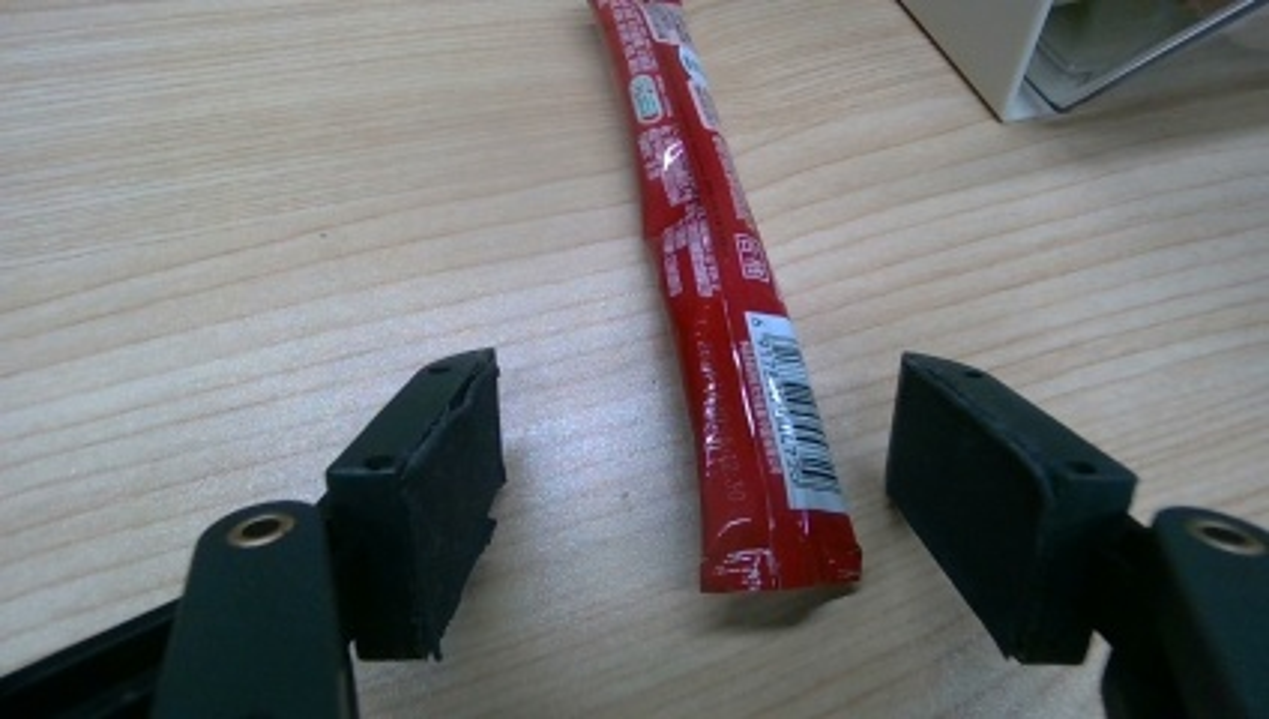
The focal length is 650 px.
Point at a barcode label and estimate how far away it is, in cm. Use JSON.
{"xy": [812, 486], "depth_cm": 9.6}
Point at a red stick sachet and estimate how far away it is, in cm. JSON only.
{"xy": [776, 531], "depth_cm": 9.2}
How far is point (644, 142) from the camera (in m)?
0.14
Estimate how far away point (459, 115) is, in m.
0.15
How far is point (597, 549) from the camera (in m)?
0.10
